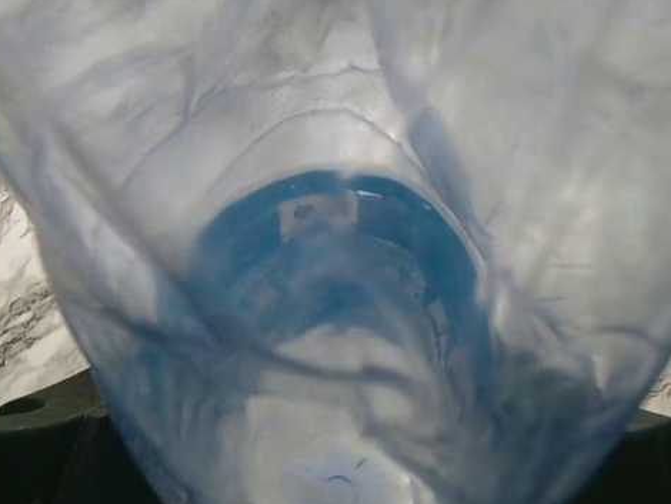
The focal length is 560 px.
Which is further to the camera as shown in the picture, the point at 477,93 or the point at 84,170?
the point at 477,93

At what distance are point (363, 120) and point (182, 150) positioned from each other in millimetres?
90

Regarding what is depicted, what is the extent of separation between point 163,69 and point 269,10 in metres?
0.063

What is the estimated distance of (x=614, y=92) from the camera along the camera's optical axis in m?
0.296

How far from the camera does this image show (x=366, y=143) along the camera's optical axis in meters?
0.272

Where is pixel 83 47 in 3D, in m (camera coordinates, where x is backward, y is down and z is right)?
(-0.283, -0.104, -0.128)

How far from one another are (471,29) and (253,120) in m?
0.130

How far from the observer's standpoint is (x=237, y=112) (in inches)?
10.79

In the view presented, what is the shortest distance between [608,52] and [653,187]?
0.079 metres

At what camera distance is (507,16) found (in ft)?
0.980

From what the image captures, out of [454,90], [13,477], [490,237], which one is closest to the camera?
[13,477]

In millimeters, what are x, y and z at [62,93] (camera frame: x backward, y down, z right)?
(-277, -79, -135)

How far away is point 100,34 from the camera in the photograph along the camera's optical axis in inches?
11.19

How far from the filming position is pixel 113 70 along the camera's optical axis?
0.280 m

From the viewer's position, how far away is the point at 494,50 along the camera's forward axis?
296 millimetres

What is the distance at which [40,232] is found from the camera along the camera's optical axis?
10.84 inches

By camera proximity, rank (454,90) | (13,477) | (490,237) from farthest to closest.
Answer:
(454,90) → (490,237) → (13,477)

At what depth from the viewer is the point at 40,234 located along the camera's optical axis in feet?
0.904

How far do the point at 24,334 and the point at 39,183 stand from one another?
7.5cm

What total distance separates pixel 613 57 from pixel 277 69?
0.605 ft

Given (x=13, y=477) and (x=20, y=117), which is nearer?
(x=13, y=477)

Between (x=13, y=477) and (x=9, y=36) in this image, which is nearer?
(x=13, y=477)

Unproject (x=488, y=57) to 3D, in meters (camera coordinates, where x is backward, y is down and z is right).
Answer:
(-0.296, -0.105, 0.083)
